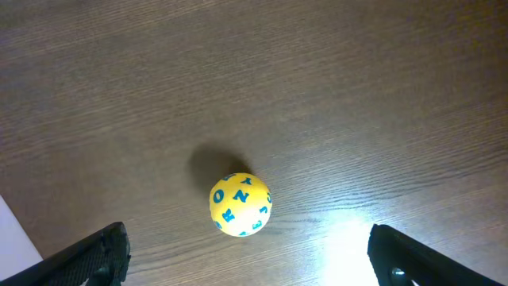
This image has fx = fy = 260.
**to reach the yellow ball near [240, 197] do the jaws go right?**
No

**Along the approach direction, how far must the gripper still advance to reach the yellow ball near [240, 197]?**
5.2 in

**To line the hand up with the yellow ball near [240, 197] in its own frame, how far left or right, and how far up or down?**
Left by 0.4 in; down by 3.1 in

